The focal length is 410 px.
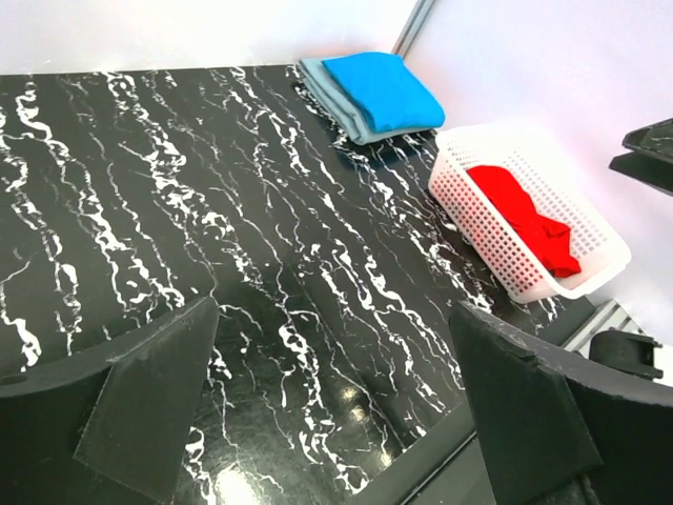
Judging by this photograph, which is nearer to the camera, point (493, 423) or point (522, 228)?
point (493, 423)

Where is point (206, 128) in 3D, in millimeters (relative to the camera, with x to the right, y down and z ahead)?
(-210, -204, 653)

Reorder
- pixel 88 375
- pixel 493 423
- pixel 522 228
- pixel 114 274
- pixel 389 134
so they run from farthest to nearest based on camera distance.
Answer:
pixel 389 134, pixel 522 228, pixel 114 274, pixel 493 423, pixel 88 375

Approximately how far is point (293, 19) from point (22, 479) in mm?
850

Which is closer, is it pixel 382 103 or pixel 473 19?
pixel 382 103

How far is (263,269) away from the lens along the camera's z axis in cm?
54.6

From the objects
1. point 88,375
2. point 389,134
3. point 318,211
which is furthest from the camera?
point 389,134

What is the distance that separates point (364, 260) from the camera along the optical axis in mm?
623

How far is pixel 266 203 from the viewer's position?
2.014 ft

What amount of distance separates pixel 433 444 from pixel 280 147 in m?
0.506

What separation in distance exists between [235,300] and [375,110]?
17.40 inches

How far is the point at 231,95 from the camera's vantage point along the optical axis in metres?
0.723

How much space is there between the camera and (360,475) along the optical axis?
1.467ft

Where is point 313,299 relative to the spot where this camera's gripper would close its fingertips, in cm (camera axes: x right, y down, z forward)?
(-3.1, 3.8, 40.2)

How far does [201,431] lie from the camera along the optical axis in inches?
16.25

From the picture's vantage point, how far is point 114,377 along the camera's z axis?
0.083 meters

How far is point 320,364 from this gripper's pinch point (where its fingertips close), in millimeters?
371

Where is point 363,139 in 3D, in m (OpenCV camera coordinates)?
(0.047, -0.216, 0.758)

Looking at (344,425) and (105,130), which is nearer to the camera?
(344,425)

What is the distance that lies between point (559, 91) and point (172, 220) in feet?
2.404

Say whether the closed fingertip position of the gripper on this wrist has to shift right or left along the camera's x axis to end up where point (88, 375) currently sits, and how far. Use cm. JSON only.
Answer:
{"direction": "left", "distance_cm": 4.5}

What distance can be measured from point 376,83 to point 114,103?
46.3cm

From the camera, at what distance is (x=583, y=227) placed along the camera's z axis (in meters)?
0.772

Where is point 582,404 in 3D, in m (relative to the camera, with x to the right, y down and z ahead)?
(0.042, 0.026, 0.070)

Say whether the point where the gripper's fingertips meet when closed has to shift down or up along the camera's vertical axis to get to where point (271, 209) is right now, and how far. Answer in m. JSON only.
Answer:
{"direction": "up", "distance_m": 0.088}

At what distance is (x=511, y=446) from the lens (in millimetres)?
99

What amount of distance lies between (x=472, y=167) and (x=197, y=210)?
0.526 m
